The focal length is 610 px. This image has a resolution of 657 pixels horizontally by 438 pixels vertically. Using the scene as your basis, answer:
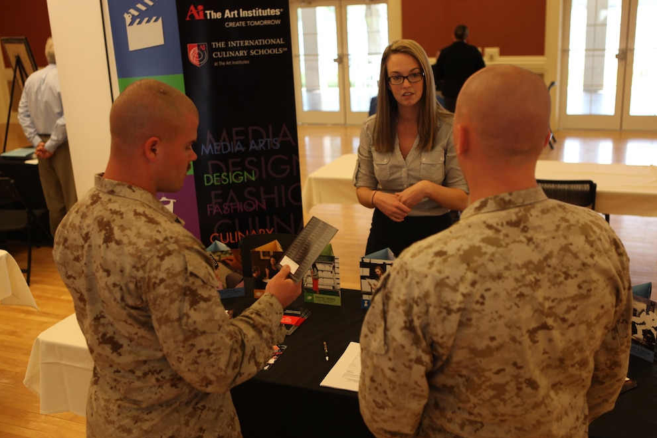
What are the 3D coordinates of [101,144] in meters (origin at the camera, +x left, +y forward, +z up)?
(1.29, 3.46, 0.42)

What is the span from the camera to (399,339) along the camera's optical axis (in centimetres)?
110

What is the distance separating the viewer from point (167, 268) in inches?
50.6

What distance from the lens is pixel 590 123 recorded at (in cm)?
972

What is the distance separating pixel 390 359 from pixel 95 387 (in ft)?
2.72

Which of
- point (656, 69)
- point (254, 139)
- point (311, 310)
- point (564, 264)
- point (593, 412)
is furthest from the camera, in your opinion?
point (656, 69)

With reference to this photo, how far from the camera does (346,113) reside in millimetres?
11445

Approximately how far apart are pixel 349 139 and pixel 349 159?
4883 millimetres

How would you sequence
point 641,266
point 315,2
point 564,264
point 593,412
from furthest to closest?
point 315,2, point 641,266, point 593,412, point 564,264

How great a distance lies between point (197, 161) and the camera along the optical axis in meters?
2.95

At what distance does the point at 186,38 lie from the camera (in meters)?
2.81

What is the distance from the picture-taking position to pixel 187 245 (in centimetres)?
133

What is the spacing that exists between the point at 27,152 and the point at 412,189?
467 cm

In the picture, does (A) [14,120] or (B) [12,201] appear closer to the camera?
(B) [12,201]

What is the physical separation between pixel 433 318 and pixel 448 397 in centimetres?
20

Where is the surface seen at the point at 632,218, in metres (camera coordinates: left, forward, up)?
(-2.87, 5.71, 0.01)

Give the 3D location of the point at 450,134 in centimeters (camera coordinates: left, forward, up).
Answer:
(-50, 246, 34)

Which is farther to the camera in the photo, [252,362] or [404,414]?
[252,362]

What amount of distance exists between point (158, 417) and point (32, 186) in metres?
4.86

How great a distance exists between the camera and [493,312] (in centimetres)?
106

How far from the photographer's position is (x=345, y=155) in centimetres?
520

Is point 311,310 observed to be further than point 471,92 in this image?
Yes

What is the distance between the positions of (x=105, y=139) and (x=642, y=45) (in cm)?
858
